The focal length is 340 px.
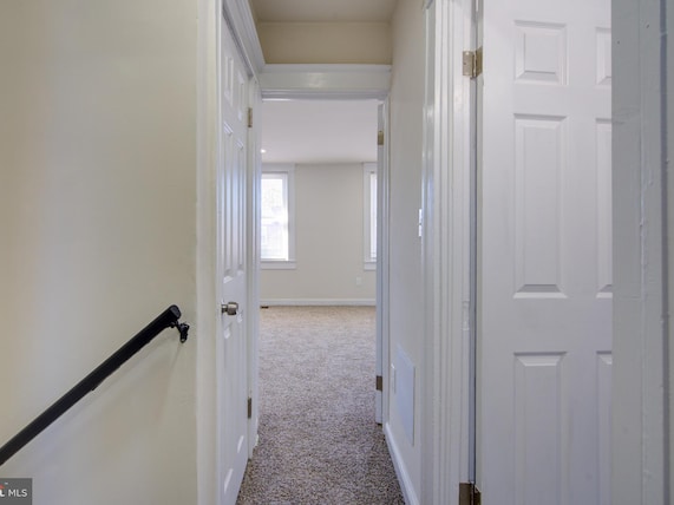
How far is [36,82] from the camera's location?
97 cm

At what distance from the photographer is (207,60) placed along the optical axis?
3.37 feet

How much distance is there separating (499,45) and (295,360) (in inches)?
119

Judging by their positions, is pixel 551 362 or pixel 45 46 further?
pixel 551 362

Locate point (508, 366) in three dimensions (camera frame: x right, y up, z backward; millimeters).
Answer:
(585, -390, -1197)

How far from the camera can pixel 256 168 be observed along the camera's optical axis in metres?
1.95

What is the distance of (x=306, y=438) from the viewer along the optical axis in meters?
2.05

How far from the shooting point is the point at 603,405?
1236 mm

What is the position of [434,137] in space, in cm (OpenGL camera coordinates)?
(34, 41, -122)

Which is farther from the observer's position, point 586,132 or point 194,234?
point 586,132

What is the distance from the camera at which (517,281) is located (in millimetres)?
1207

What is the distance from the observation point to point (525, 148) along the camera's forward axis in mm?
1208

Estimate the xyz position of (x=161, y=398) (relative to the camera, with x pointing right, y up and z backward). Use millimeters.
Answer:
(-506, -418, -975)

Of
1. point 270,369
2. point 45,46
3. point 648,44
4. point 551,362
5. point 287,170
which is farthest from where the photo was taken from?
point 287,170

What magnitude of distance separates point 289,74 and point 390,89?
0.60 meters

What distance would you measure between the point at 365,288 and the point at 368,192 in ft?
5.62

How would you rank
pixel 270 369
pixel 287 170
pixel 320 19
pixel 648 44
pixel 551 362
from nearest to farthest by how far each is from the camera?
pixel 648 44 → pixel 551 362 → pixel 320 19 → pixel 270 369 → pixel 287 170

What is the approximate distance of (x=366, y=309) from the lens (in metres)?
5.94

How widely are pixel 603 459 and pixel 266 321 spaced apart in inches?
169

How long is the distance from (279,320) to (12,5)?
450 centimetres

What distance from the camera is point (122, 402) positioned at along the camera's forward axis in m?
0.97

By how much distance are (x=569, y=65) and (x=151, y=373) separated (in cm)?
169

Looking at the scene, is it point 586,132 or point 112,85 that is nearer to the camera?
point 112,85
